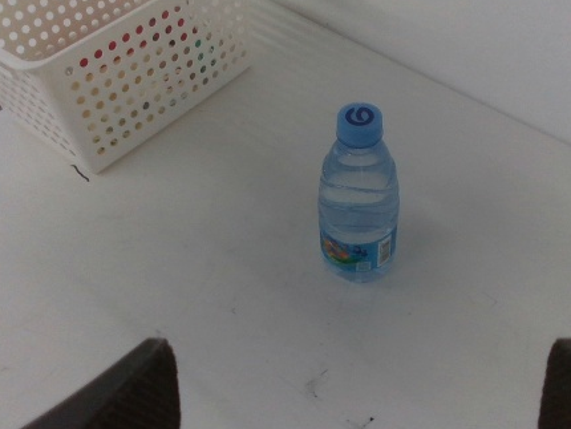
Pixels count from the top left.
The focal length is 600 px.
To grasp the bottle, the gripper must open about 6.0 cm.
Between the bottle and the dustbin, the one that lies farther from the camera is the dustbin.
